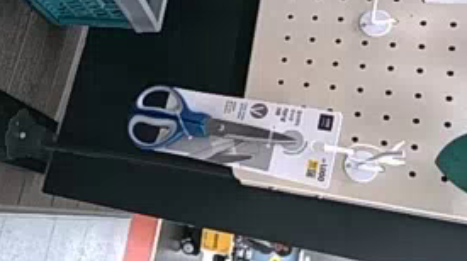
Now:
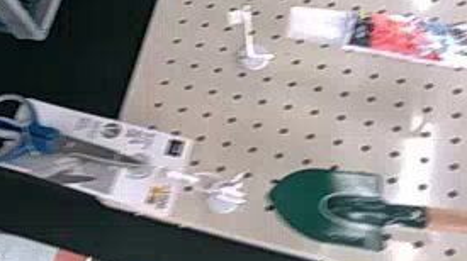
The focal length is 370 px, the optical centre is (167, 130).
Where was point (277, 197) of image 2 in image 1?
[445, 163]
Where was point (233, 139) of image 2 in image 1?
[366, 108]
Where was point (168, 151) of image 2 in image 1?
[319, 126]
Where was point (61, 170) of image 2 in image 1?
[218, 151]
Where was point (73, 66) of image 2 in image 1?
[184, 53]
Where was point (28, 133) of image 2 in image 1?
[180, 119]
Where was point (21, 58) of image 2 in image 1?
[131, 51]
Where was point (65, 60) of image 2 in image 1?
[174, 47]
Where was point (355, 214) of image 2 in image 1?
out of view
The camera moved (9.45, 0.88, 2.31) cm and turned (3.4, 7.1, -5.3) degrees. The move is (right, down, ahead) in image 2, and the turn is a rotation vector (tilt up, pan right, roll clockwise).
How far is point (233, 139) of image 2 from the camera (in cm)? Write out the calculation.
In image 1: (366, 108)
Lens distortion: small
With the camera's turn undone = (366, 108) rotated by (-3.4, -7.1, 5.3) degrees = (310, 146)
Parallax in x = 310 - 233 = 77 px
Pixels from centre = 310 - 167 = 143 px
Depth = (focal length * move right - pixels from centre * move ahead) / parallax = (370 * 9.45 - 143 * 2.31) / 77 = (3496.5 - 330.33) / 77 = 3166.17 / 77 = 41.1 cm
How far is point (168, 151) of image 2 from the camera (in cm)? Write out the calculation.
In image 1: (319, 126)
Lens distortion: small
With the camera's turn undone = (319, 126) rotated by (-3.4, -7.1, 5.3) degrees = (267, 159)
Parallax in x = 267 - 168 = 99 px
Pixels from centre = 267 - 167 = 100 px
Depth = (focal length * move right - pixels from centre * move ahead) / parallax = (370 * 9.45 - 100 * 2.31) / 99 = (3496.5 - 231) / 99 = 3265.5 / 99 = 33.0 cm
